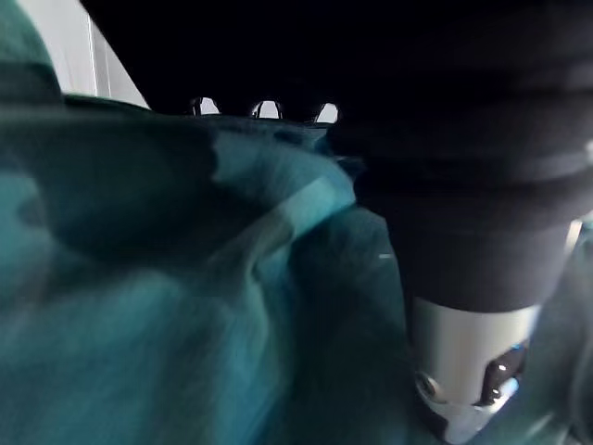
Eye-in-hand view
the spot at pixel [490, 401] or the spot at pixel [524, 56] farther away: The spot at pixel [490, 401]
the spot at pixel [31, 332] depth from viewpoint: 6.4 cm
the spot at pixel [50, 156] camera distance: 8.2 cm
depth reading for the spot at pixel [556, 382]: 8.3 cm
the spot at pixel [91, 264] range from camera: 7.5 cm
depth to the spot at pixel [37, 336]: 6.3 cm
